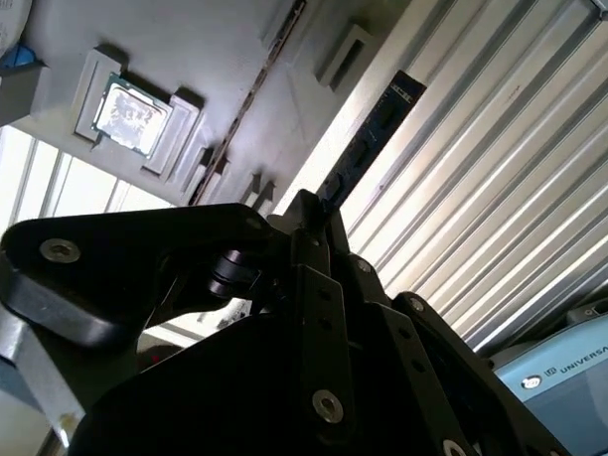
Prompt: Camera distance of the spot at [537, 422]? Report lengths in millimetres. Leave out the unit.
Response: 85

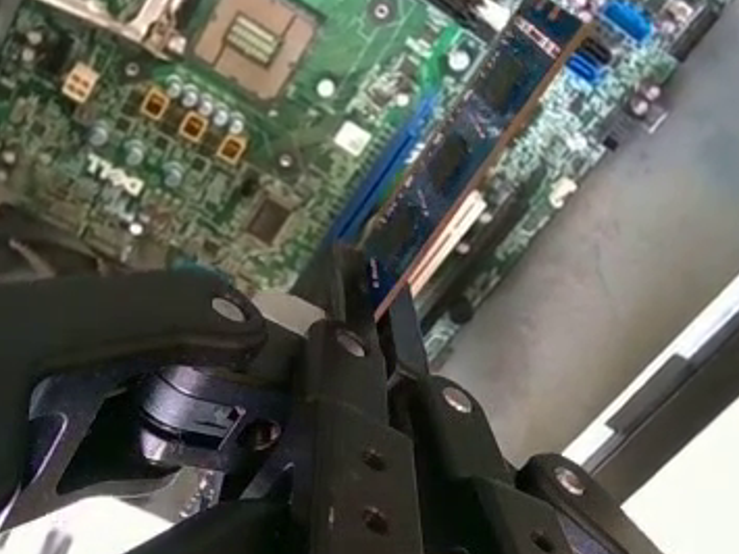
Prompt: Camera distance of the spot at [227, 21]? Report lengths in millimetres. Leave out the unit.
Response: 334

